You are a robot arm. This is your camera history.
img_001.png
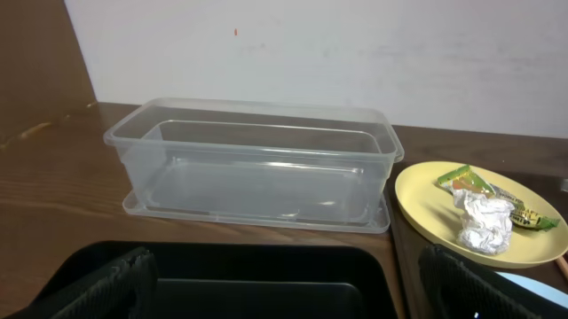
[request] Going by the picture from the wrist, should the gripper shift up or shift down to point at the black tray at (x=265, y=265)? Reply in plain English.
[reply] Seen from the hand camera, aiming at the black tray at (x=265, y=265) calls for a shift down.
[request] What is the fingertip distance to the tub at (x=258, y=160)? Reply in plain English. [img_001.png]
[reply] Distance from the claw tips to the tub at (x=258, y=160) is estimated at 8.7 in.
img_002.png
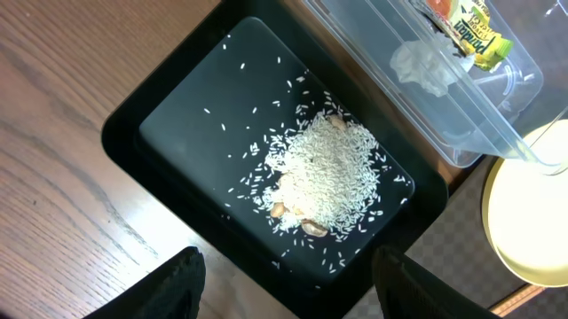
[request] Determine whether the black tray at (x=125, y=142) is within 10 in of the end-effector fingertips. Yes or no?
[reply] Yes
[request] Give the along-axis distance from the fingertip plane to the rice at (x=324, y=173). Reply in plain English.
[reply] The along-axis distance from the fingertips to the rice at (x=324, y=173) works out to 7.3 in.
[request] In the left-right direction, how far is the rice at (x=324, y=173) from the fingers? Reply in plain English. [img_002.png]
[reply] The side offset from the fingertips to the rice at (x=324, y=173) works out to 1.5 in right.
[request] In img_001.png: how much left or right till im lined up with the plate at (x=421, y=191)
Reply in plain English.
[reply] The left-right offset of the plate at (x=421, y=191) with respect to the end effector is 7.3 in right.
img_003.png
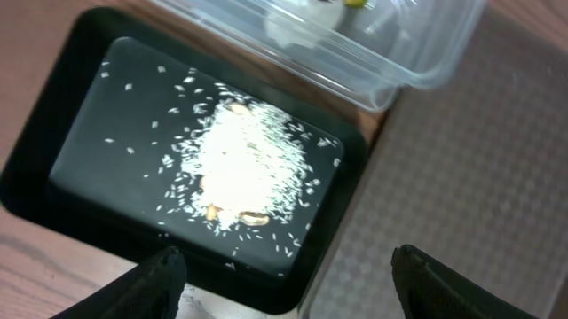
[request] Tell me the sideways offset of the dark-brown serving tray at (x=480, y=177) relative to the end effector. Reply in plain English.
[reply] Lining my fingers up with the dark-brown serving tray at (x=480, y=177) takes a sideways move of 8.5 in right.
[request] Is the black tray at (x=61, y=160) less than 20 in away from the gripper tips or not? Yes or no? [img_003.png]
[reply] Yes
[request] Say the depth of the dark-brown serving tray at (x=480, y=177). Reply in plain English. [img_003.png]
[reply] The distance between the lens and the dark-brown serving tray at (x=480, y=177) is 12.5 in.
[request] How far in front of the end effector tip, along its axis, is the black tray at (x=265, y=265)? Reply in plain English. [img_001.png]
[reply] Ignoring sideways offset, the black tray at (x=265, y=265) is ahead of the fingertips along the gripper's pointing direction by 4.9 in.
